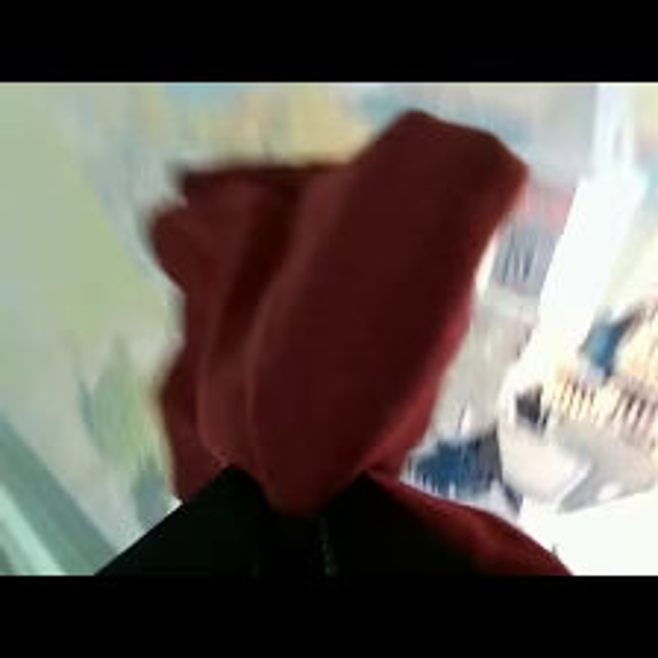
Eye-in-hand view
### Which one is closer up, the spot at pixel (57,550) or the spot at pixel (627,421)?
spot at pixel (627,421)

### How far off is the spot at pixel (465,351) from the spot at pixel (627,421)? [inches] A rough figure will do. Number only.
3

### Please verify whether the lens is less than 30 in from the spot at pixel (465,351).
yes

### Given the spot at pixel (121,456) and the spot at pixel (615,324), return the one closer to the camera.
spot at pixel (615,324)

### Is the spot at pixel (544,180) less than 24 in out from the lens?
yes

